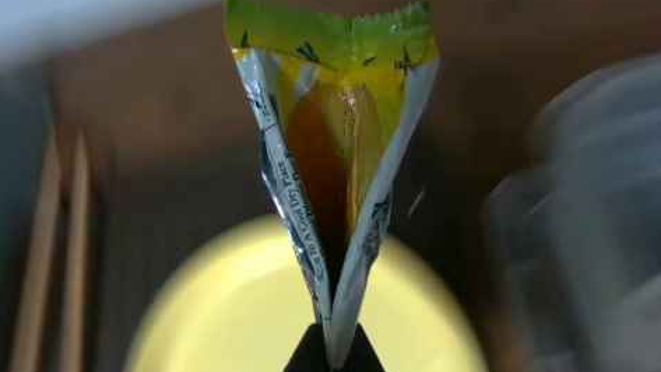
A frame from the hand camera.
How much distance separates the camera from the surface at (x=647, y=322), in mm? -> ~208 mm.
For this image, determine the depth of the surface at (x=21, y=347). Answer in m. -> ~0.285 m.
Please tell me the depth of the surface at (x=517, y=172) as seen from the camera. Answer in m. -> ~0.254 m.
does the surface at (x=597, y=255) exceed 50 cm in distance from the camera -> No.
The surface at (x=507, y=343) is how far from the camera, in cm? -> ~22.4 cm.
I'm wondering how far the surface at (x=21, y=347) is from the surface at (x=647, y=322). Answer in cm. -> ~35.6 cm.
